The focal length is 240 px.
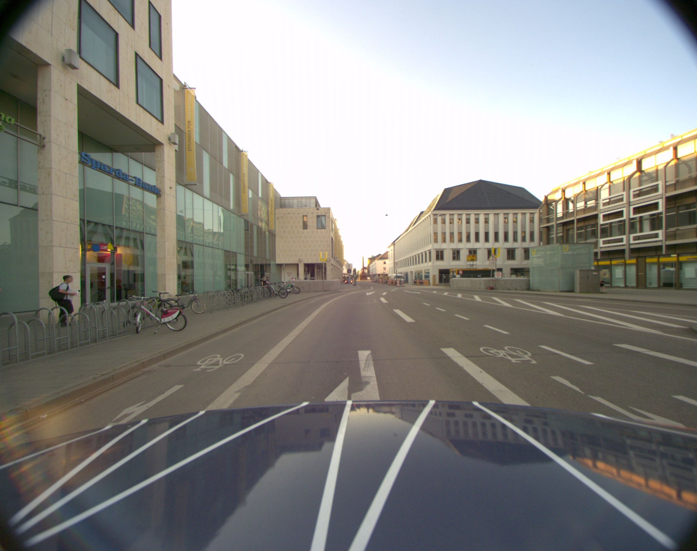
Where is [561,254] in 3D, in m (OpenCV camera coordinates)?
(17.49, -1.97, 20.25)

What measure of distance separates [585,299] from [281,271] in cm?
4221

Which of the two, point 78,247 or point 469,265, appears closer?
point 78,247

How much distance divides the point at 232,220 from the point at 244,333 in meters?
24.0

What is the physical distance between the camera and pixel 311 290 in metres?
26.3

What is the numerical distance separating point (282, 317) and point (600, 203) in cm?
3406

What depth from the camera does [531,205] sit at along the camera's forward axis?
4341cm

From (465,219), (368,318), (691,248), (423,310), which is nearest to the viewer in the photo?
(368,318)

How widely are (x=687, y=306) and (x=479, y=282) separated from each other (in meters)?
14.1

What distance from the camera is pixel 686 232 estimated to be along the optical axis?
2004 cm

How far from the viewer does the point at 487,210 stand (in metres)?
43.0

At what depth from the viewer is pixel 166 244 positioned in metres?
13.8

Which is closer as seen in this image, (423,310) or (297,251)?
(423,310)

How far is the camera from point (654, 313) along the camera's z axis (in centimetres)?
962

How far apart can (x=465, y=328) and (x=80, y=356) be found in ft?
31.5

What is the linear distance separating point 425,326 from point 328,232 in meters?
37.6

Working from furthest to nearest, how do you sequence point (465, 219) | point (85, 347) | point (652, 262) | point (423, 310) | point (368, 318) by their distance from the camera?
point (465, 219) → point (652, 262) → point (423, 310) → point (368, 318) → point (85, 347)

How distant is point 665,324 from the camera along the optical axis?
23.7 feet

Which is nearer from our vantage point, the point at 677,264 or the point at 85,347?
the point at 85,347

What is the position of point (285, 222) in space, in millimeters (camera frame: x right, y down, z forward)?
(-11551, -9863, 43637)

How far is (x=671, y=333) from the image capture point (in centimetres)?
595

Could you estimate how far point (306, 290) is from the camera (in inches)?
1036

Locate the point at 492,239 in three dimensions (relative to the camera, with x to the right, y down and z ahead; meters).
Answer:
(25.21, -6.85, 43.20)
